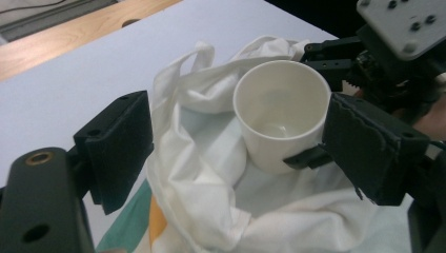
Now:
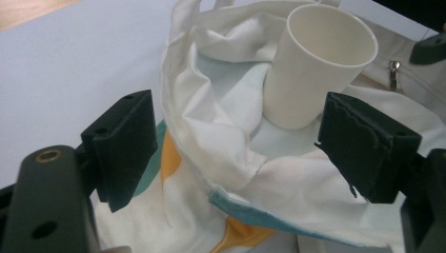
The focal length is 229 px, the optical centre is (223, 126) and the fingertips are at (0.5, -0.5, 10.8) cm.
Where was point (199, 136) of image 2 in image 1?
[184, 200]
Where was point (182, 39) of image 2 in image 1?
[165, 103]
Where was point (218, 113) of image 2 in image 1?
[203, 168]
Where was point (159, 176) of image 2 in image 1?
[148, 235]
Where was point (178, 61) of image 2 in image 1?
[162, 120]
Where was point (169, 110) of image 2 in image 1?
[155, 173]
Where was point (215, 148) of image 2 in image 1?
[200, 212]
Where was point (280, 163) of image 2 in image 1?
[263, 223]
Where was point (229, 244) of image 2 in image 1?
out of view
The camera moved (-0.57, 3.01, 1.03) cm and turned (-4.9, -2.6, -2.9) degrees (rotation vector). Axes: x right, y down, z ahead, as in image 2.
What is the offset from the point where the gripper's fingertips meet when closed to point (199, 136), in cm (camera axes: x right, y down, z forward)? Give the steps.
Match in image 1: (184, 200)
Lens distortion: small
Corrected for the turn = (184, 200) rotated by (4.9, 2.6, 2.9) degrees = (192, 177)
Shift in y = 177 - 136 = 41 px
Pixels from centre = 177 - 126 = 51 px
Depth = (focal length · move down - pixels from centre · move ahead) / shift = (229 · 3.01 - 51 · 1.03) / 41 = (689.29 - 52.53) / 41 = 636.76 / 41 = 15.5 cm
Right of the camera = (x - centre x) · depth / focal length = (199 - 223) · 15.5 / 229 = -1.6 cm
Down from the camera = (y - centre y) · depth / focal length = (136 - 126) · 15.5 / 229 = 0.7 cm
Offset = (right, down, depth) - fingertips = (-1.6, 0.7, 15.5) - (0.5, -0.5, 10.8) = (-2.1, 1.2, 4.7) cm
Between the fingers? no
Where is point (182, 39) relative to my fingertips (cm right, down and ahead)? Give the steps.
Match in image 1: (165, 103)
Lens distortion: small
Corrected for the turn = (165, 103) rotated by (4.9, 2.6, 2.9) degrees = (177, 81)
Shift in y = 81 - 39 = 42 px
Pixels from centre = 81 - 126 = -45 px
Depth = (focal length · move down - pixels from centre · move ahead) / shift = (229 · 3.01 - (-45) · 1.03) / 42 = (689.29 - (-46.35)) / 42 = 735.64 / 42 = 17.5 cm
Right of the camera = (x - centre x) · depth / focal length = (182 - 223) · 17.5 / 229 = -3.1 cm
Down from the camera = (y - centre y) · depth / focal length = (39 - 126) · 17.5 / 229 = -6.6 cm
Offset = (right, down, depth) - fingertips = (-3.1, -6.6, 17.5) - (0.5, -0.5, 10.8) = (-3.6, -6.1, 6.7) cm
Between the fingers? no
